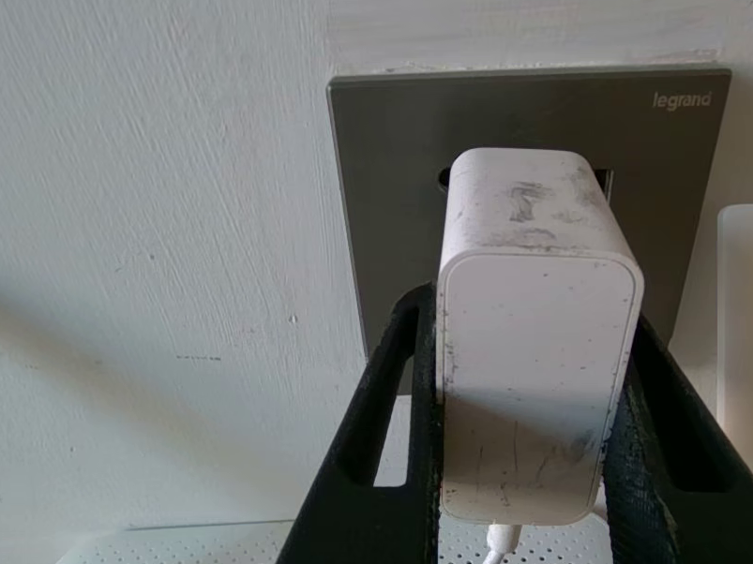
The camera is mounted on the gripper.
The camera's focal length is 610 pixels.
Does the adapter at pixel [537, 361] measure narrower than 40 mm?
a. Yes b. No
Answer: a.
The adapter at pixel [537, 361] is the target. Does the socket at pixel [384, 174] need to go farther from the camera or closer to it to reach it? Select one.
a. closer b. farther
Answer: a.
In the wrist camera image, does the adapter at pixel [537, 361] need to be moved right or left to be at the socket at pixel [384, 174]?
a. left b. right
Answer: a.
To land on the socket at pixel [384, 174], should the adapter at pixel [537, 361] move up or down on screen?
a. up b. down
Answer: a.
